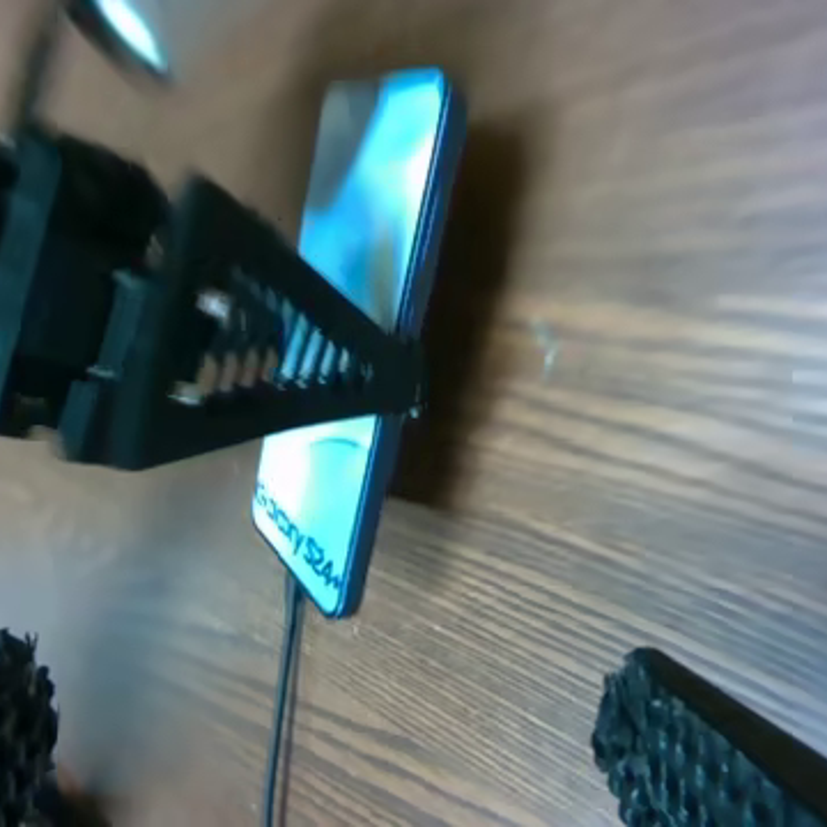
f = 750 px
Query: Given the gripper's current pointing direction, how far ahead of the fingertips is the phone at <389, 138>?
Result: 5.8 in
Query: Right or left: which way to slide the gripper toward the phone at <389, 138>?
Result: right
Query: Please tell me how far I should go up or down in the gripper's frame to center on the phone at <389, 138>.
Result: up: 2.1 in
